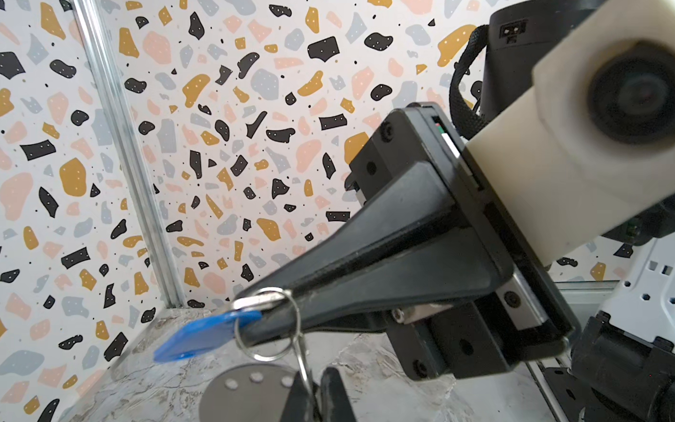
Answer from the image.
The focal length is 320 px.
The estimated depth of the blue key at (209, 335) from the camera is 3.5 in.
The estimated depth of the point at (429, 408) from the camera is 18.1 in.
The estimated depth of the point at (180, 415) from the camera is 18.8 in.
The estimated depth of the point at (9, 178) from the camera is 17.8 in.
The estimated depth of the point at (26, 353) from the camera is 18.2 in.
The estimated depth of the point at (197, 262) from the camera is 30.0 in.
